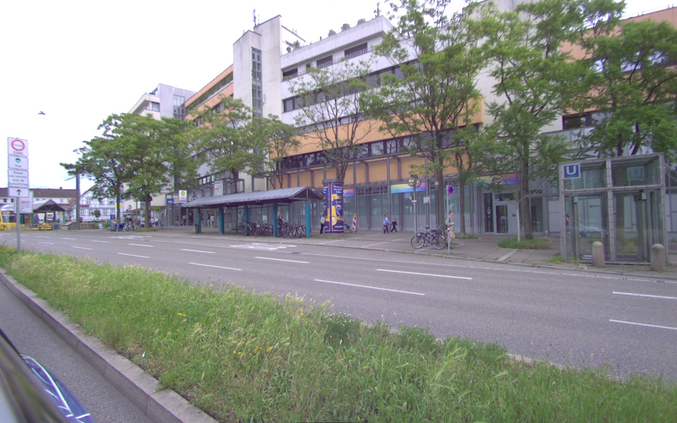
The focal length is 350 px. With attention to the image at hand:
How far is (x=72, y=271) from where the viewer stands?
7018 mm

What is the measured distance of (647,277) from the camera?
9.80 m

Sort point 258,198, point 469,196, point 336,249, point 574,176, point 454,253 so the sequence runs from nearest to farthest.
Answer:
point 574,176
point 454,253
point 336,249
point 258,198
point 469,196

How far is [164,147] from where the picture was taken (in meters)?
37.1

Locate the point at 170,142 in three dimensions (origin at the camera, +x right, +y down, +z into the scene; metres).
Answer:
(-18.40, -7.51, 39.83)

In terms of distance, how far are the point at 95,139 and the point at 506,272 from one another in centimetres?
4620

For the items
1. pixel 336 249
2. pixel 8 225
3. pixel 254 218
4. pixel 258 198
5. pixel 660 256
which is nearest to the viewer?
pixel 660 256

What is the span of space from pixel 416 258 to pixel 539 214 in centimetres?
1780

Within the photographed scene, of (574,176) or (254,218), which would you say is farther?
(254,218)

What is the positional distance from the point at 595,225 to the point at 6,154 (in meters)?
30.9

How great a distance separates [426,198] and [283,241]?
11.7m

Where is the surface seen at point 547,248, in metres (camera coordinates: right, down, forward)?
(10.32, 1.79, 16.92)

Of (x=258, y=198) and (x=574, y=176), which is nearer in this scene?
(x=574, y=176)

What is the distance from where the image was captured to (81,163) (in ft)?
118

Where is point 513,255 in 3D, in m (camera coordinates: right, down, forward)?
(7.53, 1.85, 14.72)

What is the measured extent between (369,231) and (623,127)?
871 inches

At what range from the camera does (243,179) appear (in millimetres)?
45340

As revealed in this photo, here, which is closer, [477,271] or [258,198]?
[477,271]

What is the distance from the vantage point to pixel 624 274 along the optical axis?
33.6 feet

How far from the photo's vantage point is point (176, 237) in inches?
1199

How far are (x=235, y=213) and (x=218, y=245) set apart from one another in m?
14.4

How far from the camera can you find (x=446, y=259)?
14629 millimetres

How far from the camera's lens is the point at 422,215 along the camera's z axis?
1202 inches
